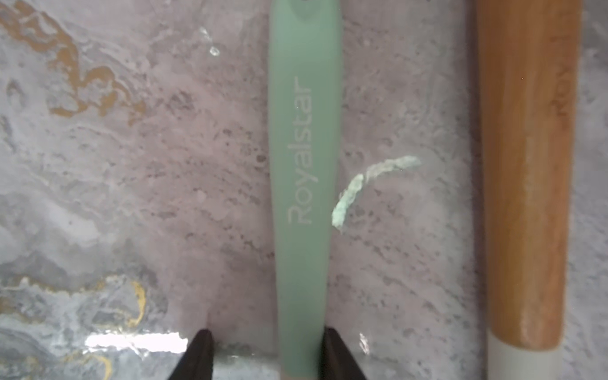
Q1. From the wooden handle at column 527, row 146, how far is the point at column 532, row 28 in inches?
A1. About 1.0 inches.

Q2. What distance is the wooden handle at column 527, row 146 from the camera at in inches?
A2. About 3.3 inches.

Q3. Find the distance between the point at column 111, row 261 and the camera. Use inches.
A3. About 3.4 inches.

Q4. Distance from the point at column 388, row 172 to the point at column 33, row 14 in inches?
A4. About 4.3 inches.

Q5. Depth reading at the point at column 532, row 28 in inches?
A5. About 3.1 inches.

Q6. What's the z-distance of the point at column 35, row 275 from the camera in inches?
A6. About 3.3 inches.

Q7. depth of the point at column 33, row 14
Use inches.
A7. About 2.8 inches.

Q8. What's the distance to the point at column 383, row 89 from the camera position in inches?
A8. About 3.6 inches.

